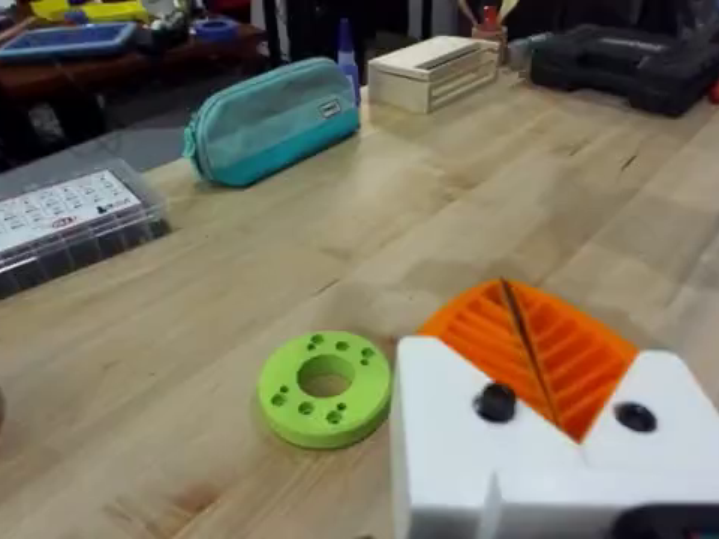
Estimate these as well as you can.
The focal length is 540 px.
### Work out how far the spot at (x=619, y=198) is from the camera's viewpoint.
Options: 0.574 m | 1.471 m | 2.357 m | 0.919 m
0.574 m

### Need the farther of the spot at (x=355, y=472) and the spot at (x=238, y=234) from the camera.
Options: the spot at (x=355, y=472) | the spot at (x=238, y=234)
the spot at (x=238, y=234)

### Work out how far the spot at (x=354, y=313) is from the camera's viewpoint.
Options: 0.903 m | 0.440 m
0.440 m

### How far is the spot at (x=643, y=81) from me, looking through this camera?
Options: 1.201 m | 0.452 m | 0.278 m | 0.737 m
0.737 m

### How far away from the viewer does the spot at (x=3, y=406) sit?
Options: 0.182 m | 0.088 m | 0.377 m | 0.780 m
0.377 m

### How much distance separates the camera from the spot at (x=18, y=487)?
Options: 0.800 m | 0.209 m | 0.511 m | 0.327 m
0.327 m

